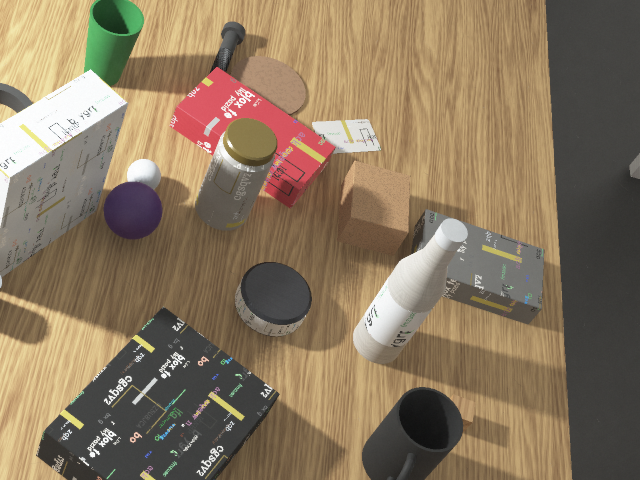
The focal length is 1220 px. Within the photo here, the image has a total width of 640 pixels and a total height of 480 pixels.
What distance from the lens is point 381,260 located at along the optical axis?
4.981 feet

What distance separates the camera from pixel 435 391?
1.299 meters

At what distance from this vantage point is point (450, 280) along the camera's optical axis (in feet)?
4.883

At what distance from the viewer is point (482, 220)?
1613 mm

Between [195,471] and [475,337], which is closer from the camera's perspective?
[195,471]

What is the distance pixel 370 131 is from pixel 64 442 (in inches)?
25.68

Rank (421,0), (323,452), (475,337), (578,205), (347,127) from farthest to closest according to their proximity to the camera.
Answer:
(578,205), (421,0), (347,127), (475,337), (323,452)

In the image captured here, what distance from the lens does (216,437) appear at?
4.066ft

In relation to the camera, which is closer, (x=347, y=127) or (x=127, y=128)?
(x=127, y=128)

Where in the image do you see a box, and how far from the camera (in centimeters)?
[159,411], 123.5 centimeters

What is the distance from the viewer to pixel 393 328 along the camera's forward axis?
136.7 centimetres

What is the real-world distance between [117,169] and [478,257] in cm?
45.6

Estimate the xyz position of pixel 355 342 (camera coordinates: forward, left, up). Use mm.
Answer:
(1428, -42, -120)

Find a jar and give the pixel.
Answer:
[236,174]

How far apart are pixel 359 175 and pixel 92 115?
0.392 metres

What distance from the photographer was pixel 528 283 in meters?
1.521

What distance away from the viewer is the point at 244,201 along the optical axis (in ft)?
4.652

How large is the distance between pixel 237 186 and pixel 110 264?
0.169 m

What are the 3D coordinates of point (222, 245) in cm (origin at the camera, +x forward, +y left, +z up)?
(145.3, 11.6, -0.7)
